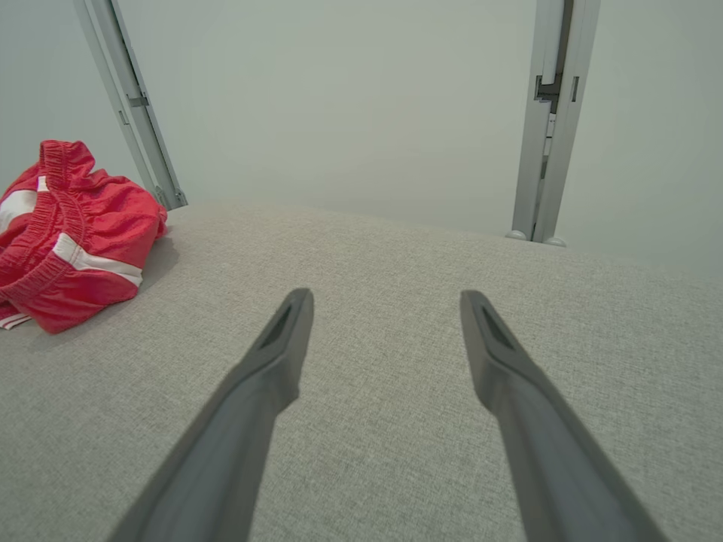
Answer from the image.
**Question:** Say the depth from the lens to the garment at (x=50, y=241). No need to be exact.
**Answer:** 332 mm.

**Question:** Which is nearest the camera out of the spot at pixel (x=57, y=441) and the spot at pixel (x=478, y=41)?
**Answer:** The spot at pixel (x=57, y=441).

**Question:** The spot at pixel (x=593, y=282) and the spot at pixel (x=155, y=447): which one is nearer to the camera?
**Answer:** The spot at pixel (x=155, y=447).

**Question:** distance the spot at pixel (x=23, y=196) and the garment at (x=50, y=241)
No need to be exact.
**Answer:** 69 mm.

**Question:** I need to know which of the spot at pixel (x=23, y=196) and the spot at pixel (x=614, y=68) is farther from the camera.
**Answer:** The spot at pixel (x=614, y=68).

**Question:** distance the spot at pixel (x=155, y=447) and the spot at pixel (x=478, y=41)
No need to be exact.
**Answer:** 653 mm.

